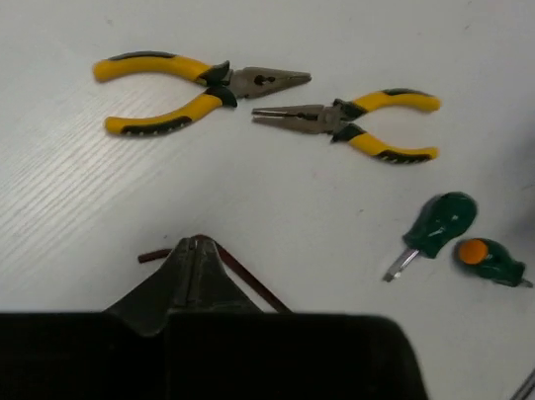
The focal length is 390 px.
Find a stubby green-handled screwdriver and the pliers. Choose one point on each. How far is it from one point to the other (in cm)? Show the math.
Stubby green-handled screwdriver: at (448, 215), depth ≈ 31.5 cm
Pliers: at (252, 82), depth ≈ 29.1 cm
Gap across the image ≈ 19.2 cm
Depth gap = 31.5 − 29.1 = 2.4 cm
Distance = √(gap across the image² + depth gap²) = √(19.2² + 2.4²) = 19.3 cm
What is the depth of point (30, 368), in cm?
3.1
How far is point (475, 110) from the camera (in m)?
0.351
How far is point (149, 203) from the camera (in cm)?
28.4
